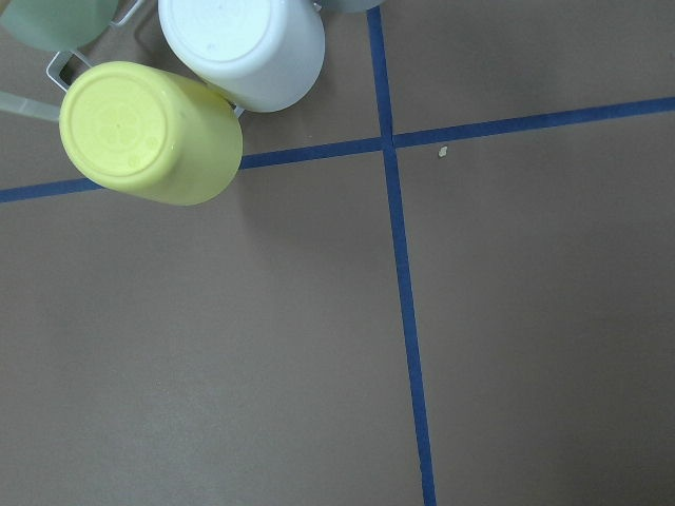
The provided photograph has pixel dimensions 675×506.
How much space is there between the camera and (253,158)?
0.37 metres

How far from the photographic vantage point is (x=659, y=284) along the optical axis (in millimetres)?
361

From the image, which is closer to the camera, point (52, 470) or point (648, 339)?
point (648, 339)

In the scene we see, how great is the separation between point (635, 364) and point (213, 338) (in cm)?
32.3

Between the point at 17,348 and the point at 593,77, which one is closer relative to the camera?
the point at 593,77

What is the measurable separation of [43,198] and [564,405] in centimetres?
43.1

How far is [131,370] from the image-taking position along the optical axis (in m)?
0.39

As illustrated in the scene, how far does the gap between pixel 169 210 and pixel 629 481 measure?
16.30 inches

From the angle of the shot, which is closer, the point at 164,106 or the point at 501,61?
the point at 164,106

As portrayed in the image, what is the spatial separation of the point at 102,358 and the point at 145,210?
12.5cm

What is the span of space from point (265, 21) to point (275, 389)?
0.27 m

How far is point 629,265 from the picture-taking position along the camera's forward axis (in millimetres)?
361

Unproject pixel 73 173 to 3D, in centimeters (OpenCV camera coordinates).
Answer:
(-20.2, -6.3, 37.3)

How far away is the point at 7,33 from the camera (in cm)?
36.2

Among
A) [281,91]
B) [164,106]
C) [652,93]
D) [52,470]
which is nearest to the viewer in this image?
[164,106]

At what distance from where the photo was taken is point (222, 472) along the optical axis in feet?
1.31

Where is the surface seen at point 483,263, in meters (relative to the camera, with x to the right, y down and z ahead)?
(0.108, 0.005, 0.366)

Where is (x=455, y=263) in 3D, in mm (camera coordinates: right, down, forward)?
(88, 5, 367)

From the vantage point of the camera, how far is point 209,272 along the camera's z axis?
0.38 meters

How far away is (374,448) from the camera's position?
0.39 metres

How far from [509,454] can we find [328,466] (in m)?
0.14

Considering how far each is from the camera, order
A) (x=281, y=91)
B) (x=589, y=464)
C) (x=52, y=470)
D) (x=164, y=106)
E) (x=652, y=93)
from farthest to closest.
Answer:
1. (x=52, y=470)
2. (x=589, y=464)
3. (x=652, y=93)
4. (x=281, y=91)
5. (x=164, y=106)

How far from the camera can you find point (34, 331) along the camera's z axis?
391 mm
